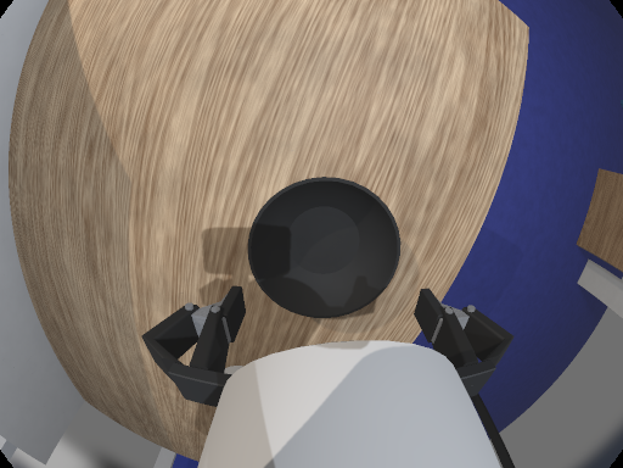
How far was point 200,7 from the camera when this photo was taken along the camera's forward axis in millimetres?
149

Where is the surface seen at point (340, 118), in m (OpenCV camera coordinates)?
(0.026, -0.104, 0.195)

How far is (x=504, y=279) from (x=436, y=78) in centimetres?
135.4

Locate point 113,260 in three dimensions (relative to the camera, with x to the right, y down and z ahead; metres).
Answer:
(-0.278, 0.037, 0.248)

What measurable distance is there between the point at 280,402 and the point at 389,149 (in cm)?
21.6

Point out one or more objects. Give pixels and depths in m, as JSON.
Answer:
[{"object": "bowl", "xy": [324, 248], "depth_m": 0.232}]

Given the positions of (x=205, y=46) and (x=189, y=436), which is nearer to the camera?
(x=205, y=46)

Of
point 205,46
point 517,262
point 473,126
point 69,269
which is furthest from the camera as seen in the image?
point 517,262

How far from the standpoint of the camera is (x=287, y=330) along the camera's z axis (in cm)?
27.4

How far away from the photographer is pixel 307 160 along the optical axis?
20.8 centimetres

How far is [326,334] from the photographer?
0.28 meters

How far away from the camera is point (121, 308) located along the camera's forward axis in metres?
0.28

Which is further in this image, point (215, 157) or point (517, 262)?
point (517, 262)

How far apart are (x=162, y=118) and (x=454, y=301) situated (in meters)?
1.34

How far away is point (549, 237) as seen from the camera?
92.5cm

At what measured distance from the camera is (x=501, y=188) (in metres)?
0.85

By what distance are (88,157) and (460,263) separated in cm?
49.6

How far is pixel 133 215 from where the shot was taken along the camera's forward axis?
0.23 meters
